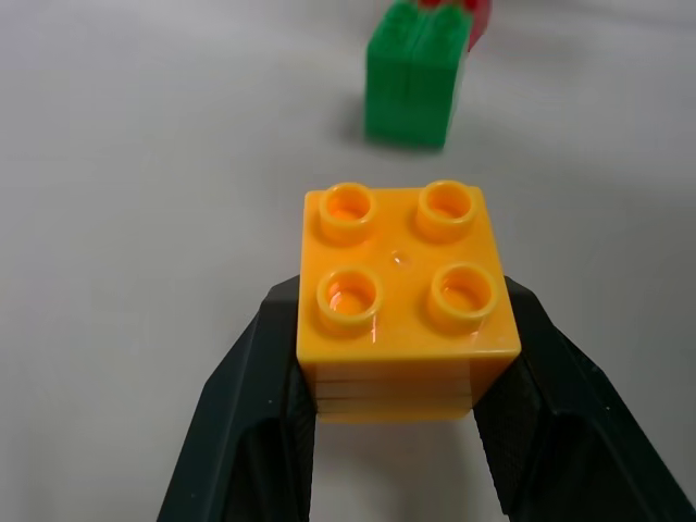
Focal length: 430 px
the depth at the spot at (390, 70)? No need to be exact.
14 centimetres
What is the depth value of the spot at (345, 387)? No need to be exact.
7 centimetres
how far away is the spot at (440, 213) from the camera in this shot
No need to be exact.
8 centimetres
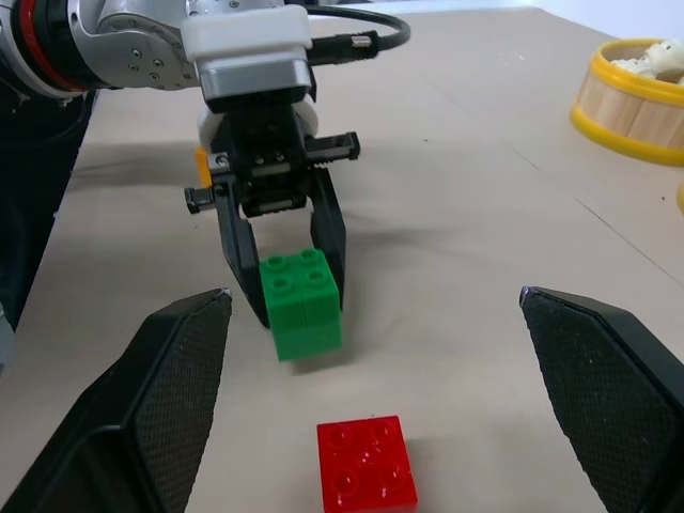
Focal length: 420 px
the depth at the spot at (310, 185)? No need to be exact.
22 centimetres
What is the depth value of the spot at (414, 348)? No need to be exact.
21 centimetres
how far away is the spot at (648, 56) from the camera in this shot
No need to be exact.
39 centimetres
